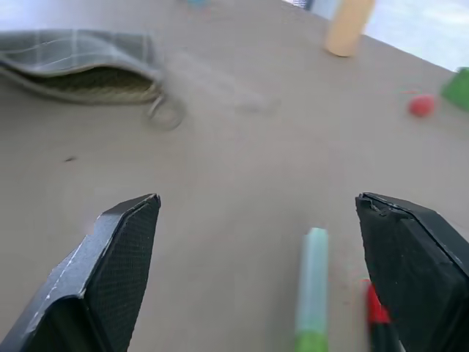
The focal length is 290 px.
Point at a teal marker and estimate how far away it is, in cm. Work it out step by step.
Location: (314, 287)
Endpoints: (298, 289), (327, 289)
Apparent span = 327 - 298 = 29 px
Real span ≈ 2.0 cm
Distance = focal length × real span / apparent span = 290 × 2.0 / 29 = 20.0 cm
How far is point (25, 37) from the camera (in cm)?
32.2
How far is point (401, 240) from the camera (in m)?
0.072
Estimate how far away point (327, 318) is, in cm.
20.4
